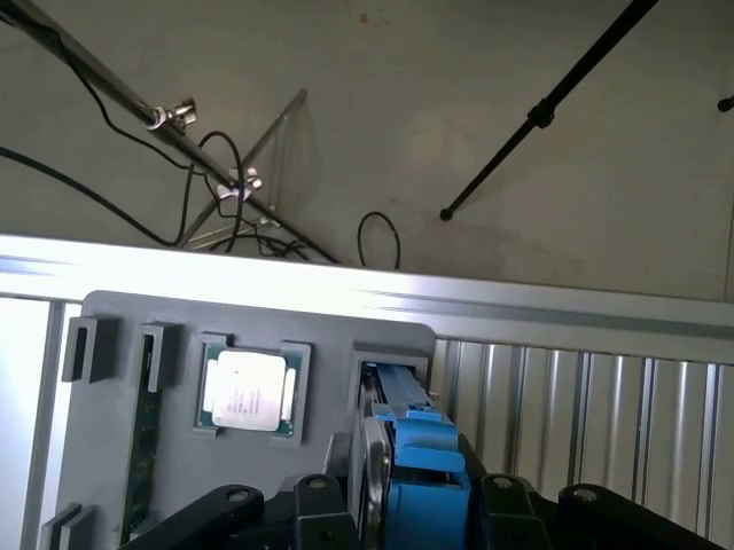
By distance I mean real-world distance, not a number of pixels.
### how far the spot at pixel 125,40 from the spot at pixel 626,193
1312 millimeters

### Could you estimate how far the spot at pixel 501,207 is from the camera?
1109 millimeters

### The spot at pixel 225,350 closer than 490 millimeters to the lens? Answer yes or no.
yes

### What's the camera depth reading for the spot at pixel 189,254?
269 millimeters

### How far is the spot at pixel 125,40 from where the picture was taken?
1119 millimeters

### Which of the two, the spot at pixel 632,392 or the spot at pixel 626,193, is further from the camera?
the spot at pixel 626,193

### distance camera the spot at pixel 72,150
1096 millimeters

